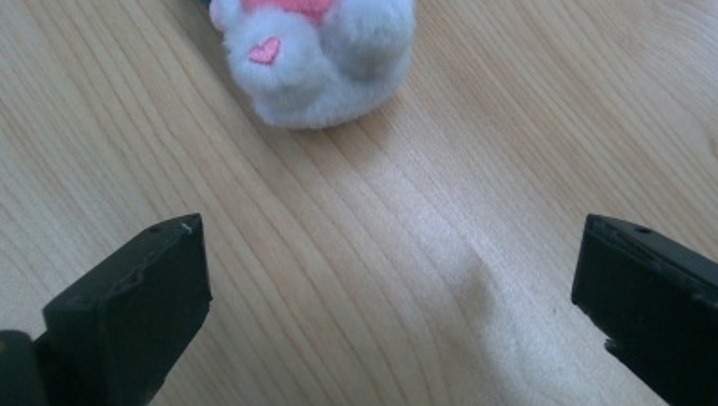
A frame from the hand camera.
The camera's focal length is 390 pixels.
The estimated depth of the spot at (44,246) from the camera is 13.3 centimeters.
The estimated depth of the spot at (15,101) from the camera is 14.4 centimeters.
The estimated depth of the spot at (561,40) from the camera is 15.4 centimeters.
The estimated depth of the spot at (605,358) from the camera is 12.7 centimeters.
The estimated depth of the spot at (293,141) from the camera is 14.2 centimeters.
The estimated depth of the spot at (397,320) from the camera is 12.8 centimeters.
